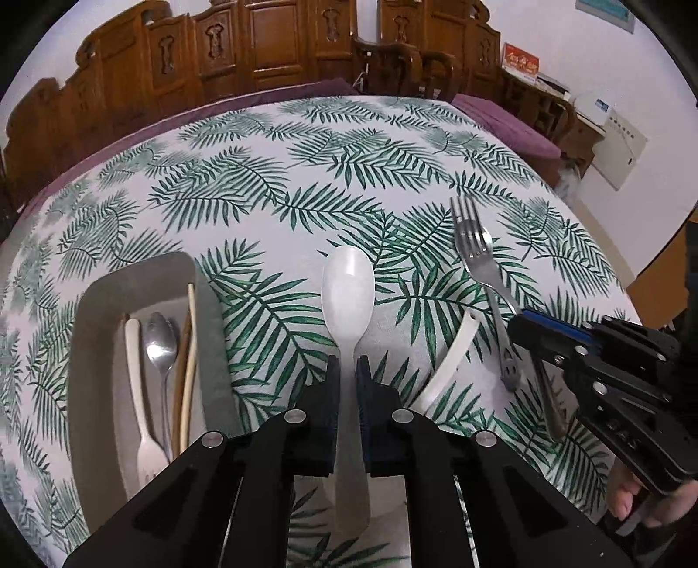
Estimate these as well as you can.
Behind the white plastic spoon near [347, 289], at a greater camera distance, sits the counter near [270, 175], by 139 millimetres.
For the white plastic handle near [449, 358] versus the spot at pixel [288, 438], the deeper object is the white plastic handle near [449, 358].
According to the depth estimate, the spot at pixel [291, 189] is 277 millimetres from the camera.
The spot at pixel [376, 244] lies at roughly 240 millimetres from the camera.
